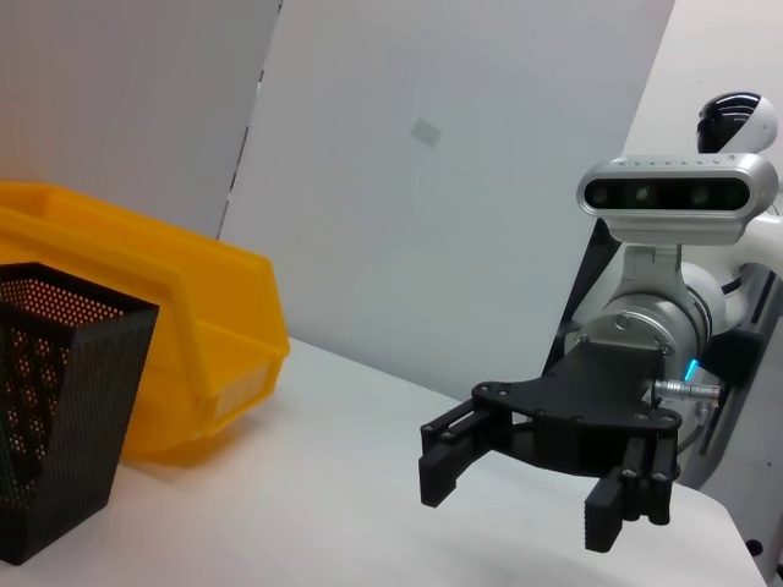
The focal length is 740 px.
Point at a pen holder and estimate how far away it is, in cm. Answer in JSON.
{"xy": [55, 428], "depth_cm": 31.0}
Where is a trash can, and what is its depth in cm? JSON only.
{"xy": [94, 398], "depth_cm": 33.3}
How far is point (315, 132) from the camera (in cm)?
83.0
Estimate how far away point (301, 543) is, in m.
0.408
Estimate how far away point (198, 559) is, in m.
0.365
